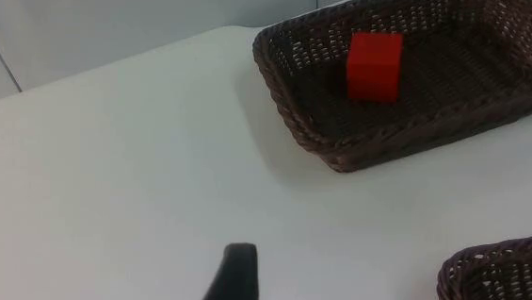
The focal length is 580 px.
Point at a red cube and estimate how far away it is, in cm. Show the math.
Location: (374, 65)
Endpoints: (371, 100), (376, 33)
Span in pixels = √((376 - 371)² + (100 - 33)²) = 67 px
True span ≈ 6.7 cm
Distance from the camera = focal length × true span / span in pixels = 580 × 6.7 / 67 = 58.0 cm
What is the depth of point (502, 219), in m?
0.501
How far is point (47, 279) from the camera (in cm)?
52.6
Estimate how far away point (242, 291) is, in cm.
9.3
